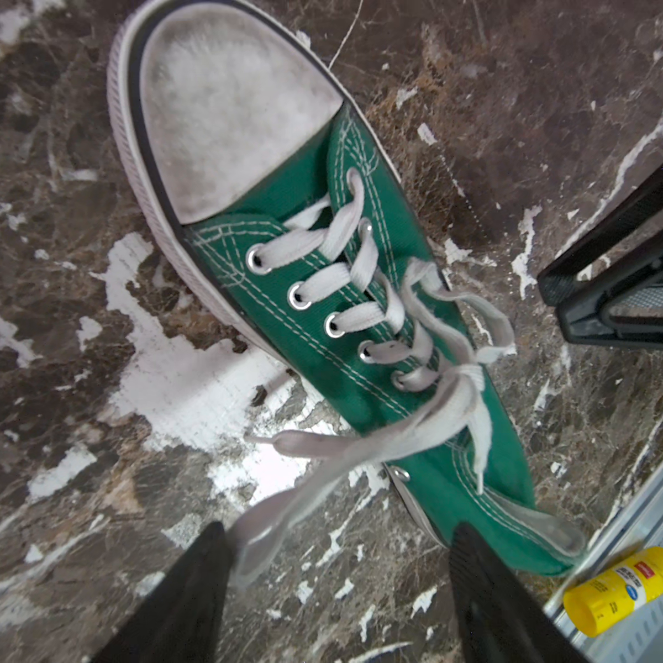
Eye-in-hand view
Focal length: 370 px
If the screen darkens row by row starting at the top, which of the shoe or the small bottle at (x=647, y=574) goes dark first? The shoe.
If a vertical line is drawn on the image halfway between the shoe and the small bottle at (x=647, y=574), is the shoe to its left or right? Left.
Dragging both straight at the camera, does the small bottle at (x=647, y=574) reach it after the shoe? Yes.
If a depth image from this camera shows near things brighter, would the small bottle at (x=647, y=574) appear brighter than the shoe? No.
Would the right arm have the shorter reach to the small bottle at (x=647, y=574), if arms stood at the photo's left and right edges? Yes.
